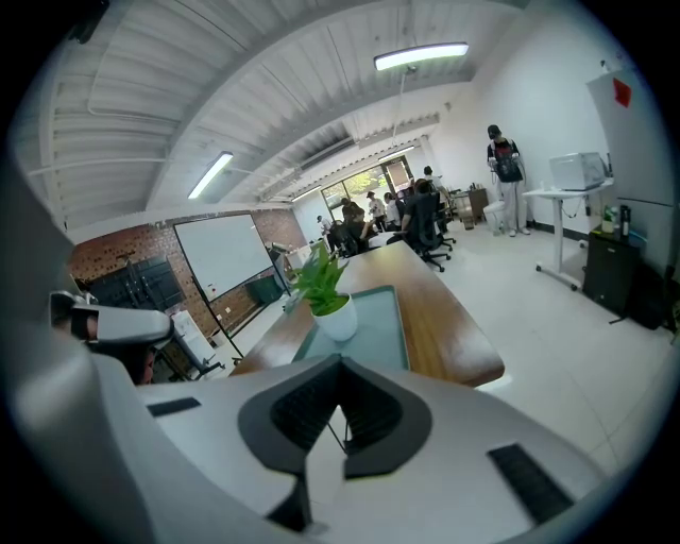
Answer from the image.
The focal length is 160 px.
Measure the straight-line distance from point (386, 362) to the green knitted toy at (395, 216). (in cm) no green knitted toy visible
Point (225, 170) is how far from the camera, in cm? 204.4 centimeters
